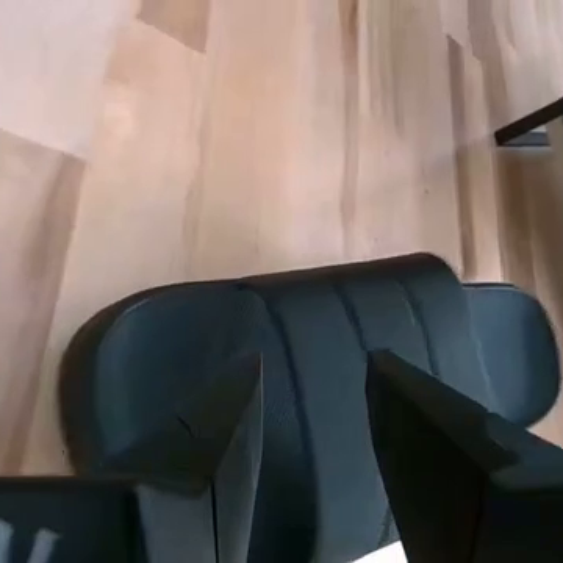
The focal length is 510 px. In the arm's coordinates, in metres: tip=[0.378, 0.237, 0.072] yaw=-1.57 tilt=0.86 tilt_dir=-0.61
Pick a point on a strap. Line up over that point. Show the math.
Strap: at (310, 368)
Where the gripper would land: (171, 397)
Error right in the image ≈ 0.023 m
Error up in the image ≈ 0.006 m
Image right, in the arm's axes = (cos(yaw), sin(yaw)) = (cos(-1.57), sin(-1.57)) = (0.001, -1.000)
Image up, in the arm's axes = (-sin(yaw), cos(yaw)) = (1.000, 0.001)
Move = error right × image right + error up × image up = 0.023 × (0.001, -1.000) + 0.006 × (1.000, 0.001) = (0.006, -0.023) m
New position = tip + move = (0.378, 0.237) + (0.006, -0.023) = (0.384, 0.214) m
Length of the move = √(0.006² + (-0.023)²) = 0.024 m
Lined up to begin with (within 0.02 m)? 0.024 ≥ 0.02, so no
